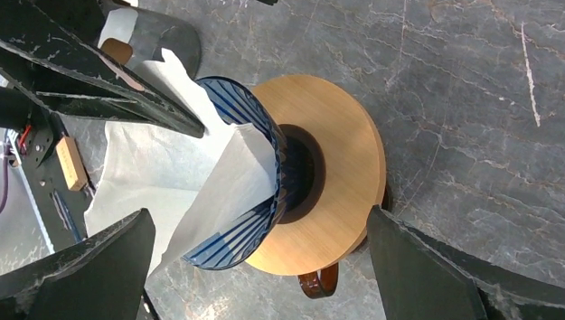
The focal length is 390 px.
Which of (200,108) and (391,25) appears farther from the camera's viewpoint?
(391,25)

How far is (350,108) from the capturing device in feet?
0.713

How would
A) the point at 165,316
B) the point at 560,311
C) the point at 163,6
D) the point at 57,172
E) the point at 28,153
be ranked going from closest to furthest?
the point at 560,311, the point at 165,316, the point at 163,6, the point at 57,172, the point at 28,153

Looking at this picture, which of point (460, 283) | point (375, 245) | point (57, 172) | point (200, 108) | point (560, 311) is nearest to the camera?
point (560, 311)

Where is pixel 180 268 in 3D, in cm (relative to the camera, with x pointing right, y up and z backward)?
(-10.7, -11.4, -39.9)

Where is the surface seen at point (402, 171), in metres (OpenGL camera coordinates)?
(0.088, -0.009, -0.292)

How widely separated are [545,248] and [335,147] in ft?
0.476

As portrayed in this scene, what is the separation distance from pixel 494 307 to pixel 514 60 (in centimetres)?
24.3

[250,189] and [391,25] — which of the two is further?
[391,25]

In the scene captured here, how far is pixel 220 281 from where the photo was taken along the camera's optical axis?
0.369 meters

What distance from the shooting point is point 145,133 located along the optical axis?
0.207 meters

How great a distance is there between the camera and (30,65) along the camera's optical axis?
6.68 inches

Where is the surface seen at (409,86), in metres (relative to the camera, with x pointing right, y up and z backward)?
(0.093, 0.055, -0.297)

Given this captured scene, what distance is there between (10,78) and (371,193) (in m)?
0.177

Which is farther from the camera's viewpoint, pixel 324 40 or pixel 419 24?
pixel 324 40

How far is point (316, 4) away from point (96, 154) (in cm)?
34.2

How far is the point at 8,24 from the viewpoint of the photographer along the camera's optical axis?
0.132 m

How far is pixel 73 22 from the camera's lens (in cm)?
19.2

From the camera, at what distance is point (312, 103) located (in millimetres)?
230

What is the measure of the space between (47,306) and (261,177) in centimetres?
9.9

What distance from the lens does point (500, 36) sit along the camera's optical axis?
269 millimetres

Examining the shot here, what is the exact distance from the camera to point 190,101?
187mm

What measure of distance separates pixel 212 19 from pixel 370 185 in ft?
0.954
